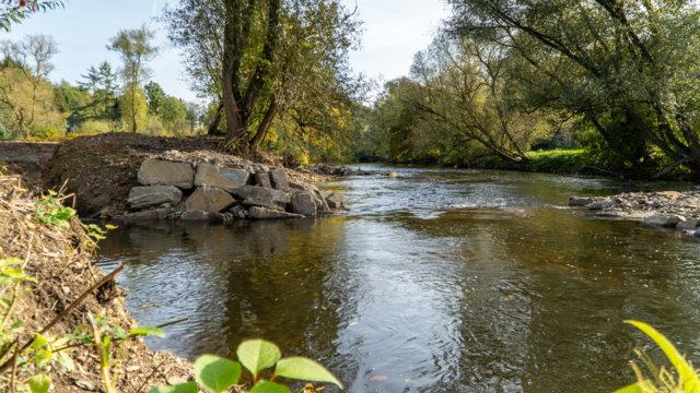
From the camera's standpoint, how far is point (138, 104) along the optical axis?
54562 millimetres

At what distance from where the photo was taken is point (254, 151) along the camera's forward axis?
18188 mm

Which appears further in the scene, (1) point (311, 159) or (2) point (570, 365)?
(1) point (311, 159)

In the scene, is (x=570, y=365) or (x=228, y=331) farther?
(x=228, y=331)

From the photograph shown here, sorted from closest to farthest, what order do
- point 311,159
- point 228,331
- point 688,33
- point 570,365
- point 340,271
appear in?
point 570,365 < point 228,331 < point 340,271 < point 688,33 < point 311,159

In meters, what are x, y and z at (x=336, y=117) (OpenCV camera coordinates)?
(-0.65, -3.76, 19.84)

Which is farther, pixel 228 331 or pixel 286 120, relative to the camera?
pixel 286 120

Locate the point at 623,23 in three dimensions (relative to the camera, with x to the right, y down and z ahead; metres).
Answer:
(11.22, -7.10, 17.14)

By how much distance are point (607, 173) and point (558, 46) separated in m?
9.43

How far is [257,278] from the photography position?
604 cm

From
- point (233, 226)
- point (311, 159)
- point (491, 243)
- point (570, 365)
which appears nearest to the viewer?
point (570, 365)

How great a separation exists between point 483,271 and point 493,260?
69cm

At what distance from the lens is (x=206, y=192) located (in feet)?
37.4

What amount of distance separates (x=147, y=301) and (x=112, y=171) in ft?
28.8

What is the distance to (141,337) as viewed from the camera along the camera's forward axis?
2932mm

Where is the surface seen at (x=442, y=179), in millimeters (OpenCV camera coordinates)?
(5411, -992, 24500)

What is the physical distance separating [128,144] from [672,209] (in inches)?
646

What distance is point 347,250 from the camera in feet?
25.7

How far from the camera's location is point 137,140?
49.1ft

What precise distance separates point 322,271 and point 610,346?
3.85 meters

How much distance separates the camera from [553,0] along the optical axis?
17547 millimetres

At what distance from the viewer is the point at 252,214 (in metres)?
11.5

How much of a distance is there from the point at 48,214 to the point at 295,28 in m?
14.7
